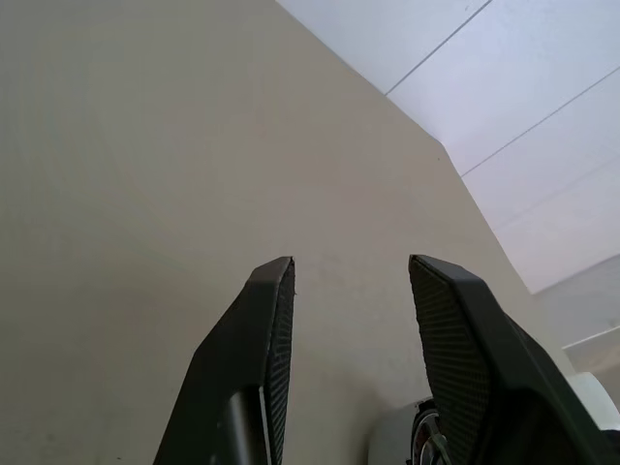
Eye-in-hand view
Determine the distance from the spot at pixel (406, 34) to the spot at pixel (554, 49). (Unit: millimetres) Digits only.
282
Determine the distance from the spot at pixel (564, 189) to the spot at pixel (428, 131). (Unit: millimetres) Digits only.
366
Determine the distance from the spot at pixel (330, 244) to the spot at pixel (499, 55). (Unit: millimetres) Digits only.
585
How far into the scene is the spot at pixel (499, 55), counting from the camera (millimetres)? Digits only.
649
